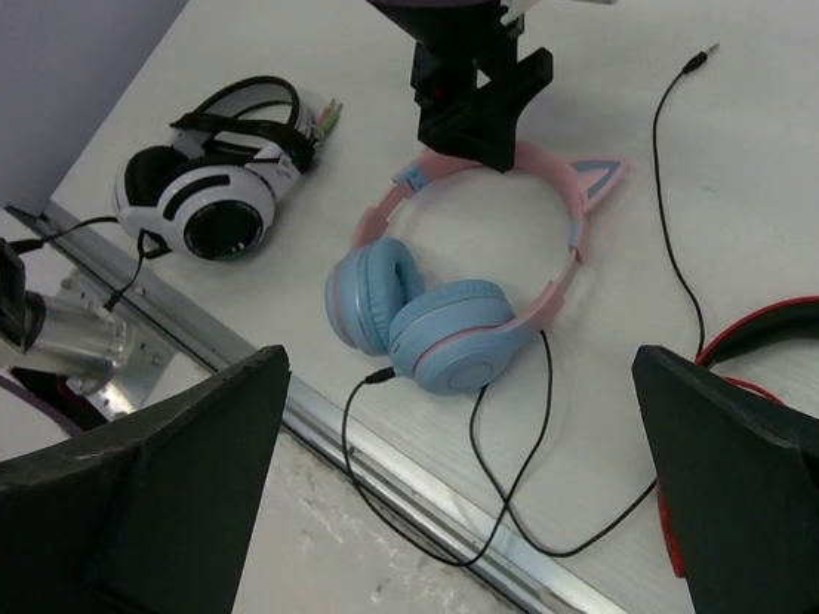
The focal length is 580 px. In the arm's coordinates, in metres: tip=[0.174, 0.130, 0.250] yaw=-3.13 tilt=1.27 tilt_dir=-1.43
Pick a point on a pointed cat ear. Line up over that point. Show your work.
Pointed cat ear: at (599, 173)
Going straight down, the gripper lands at: (616, 446)
Gap right in the picture: about 0.012 m (measured in the arm's xy plane; from this camera angle, the point appears left of the landing spot)
Gap up in the picture: about 0.185 m
Picture right, in the arm's axes = (cos(yaw), sin(yaw)) = (cos(-3.13), sin(-3.13)) = (-1.000, -0.012)
Picture up, in the arm's axes = (-sin(yaw), cos(yaw)) = (0.012, -1.000)
Move = gap right * picture right + gap up * picture up = 0.012 * (-1.000, -0.012) + 0.185 * (0.012, -1.000) = (-0.010, -0.185) m
New position = tip + move = (0.174, 0.130) + (-0.010, -0.185) = (0.164, -0.055) m
Distance to move = sqrt((-0.010)^2 + (-0.185)^2) = 0.185 m
Lined up before the move (within 0.02 m)? 0.185 >= 0.02, so no
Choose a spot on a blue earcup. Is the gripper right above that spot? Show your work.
Blue earcup: at (375, 280)
Going straight down, the gripper lands at: (616, 446)
Gap right in the picture: about -0.140 m
Gap up in the picture: about 0.110 m
Picture right, in the arm's axes = (cos(yaw), sin(yaw)) = (cos(-3.13), sin(-3.13)) = (-1.000, -0.012)
Picture up, in the arm's axes = (-sin(yaw), cos(yaw)) = (0.012, -1.000)
Move = gap right * picture right + gap up * picture up = -0.140 * (-1.000, -0.012) + 0.110 * (0.012, -1.000) = (0.141, -0.108) m
New position = tip + move = (0.174, 0.130) + (0.141, -0.108) = (0.315, 0.022) m
Distance to move = sqrt(0.141^2 + (-0.108)^2) = 0.178 m
Lined up (within 0.02 m)? 0.178 >= 0.02, so no
